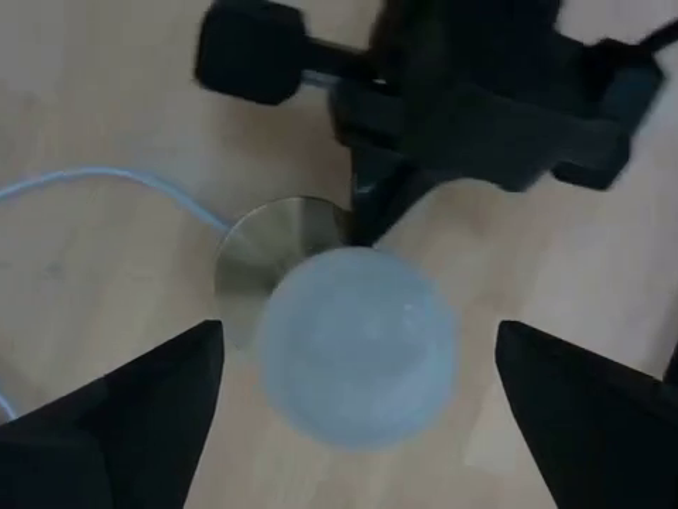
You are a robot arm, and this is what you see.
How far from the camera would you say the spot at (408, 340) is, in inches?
The camera is 5.2in from the spot at (408, 340).
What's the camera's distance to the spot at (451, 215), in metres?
Looks like 0.287m.
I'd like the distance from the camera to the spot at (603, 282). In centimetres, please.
I'd estimate 31.7cm.
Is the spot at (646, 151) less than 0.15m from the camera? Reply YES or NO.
NO
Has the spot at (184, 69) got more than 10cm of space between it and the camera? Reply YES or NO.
YES
